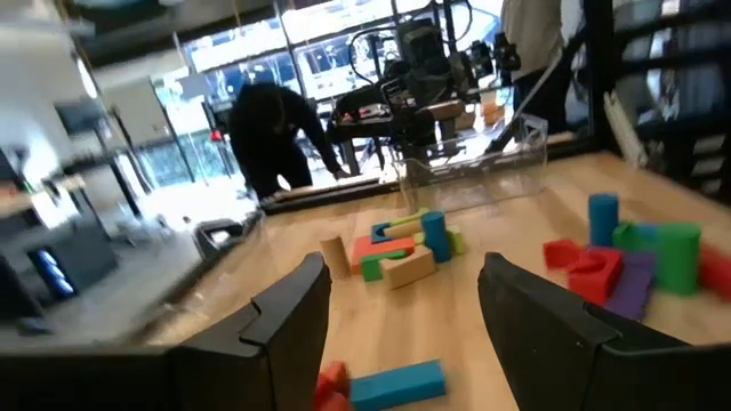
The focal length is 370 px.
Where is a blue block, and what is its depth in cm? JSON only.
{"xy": [432, 218], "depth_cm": 43.4}
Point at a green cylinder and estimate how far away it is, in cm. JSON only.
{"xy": [679, 235], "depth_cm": 30.5}
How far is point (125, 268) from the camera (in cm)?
305.0
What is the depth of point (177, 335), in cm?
45.0
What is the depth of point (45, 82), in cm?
321.7
